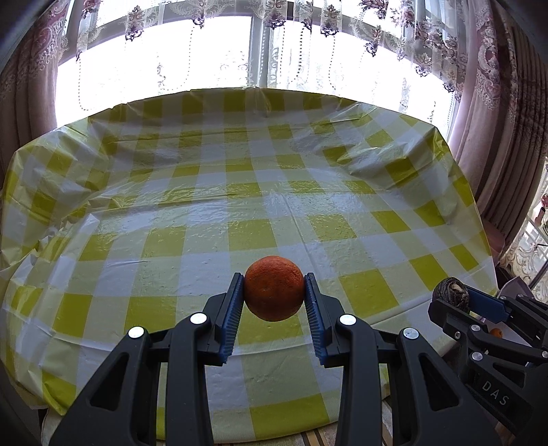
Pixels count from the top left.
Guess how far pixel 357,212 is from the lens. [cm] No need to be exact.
32 cm
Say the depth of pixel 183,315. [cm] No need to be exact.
17 cm
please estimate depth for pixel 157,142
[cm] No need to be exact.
43 cm
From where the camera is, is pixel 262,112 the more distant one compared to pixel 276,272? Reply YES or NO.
YES
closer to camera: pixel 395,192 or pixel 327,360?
Pixel 327,360
